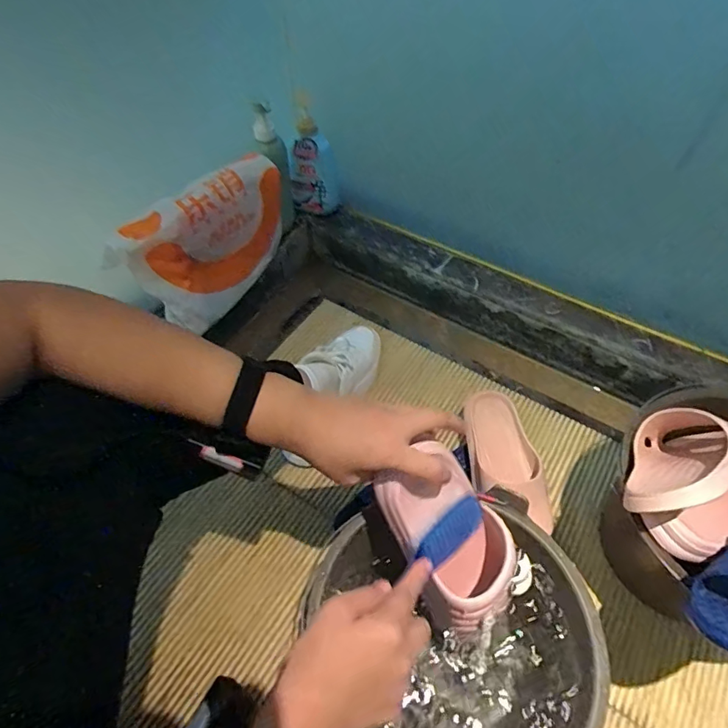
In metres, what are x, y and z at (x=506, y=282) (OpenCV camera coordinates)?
(0.250, -0.142, 0.840)

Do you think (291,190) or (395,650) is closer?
(395,650)

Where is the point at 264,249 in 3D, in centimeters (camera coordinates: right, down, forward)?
(-16.2, -18.8, 78.6)

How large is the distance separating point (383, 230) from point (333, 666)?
2.445 ft

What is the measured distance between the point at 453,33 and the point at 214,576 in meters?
0.861

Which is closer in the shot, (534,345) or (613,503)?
(613,503)

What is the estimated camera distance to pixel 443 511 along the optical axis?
0.458 m

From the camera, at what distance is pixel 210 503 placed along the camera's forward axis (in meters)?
0.709

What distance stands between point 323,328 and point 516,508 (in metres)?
0.509

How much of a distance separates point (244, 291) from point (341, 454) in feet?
1.555

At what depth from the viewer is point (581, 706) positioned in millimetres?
435

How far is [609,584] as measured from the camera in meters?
0.640

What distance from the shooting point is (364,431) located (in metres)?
0.398

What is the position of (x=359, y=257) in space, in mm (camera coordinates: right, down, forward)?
(-9, -207, 934)

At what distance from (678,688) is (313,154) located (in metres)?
0.922

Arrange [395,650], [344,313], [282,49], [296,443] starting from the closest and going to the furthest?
1. [395,650]
2. [296,443]
3. [282,49]
4. [344,313]

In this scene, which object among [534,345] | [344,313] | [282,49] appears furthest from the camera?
[344,313]

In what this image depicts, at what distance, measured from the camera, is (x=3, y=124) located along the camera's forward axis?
634 millimetres

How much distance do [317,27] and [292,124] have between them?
16.4 centimetres

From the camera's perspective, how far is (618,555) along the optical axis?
0.637 meters

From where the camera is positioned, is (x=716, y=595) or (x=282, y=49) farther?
(x=282, y=49)

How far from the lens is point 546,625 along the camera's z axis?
1.644 ft

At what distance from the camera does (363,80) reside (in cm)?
75.2
